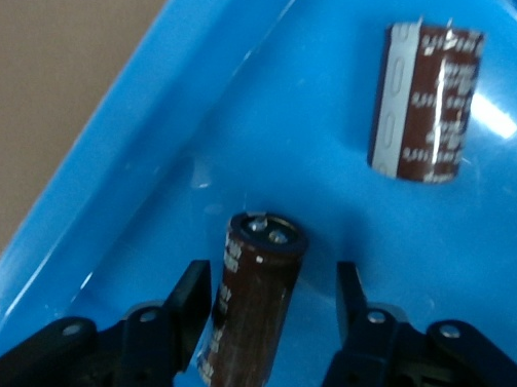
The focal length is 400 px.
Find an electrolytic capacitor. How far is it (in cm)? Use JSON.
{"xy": [254, 291], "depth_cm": 12.6}
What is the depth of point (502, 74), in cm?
13.7
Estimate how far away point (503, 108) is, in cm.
14.0
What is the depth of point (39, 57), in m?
0.15
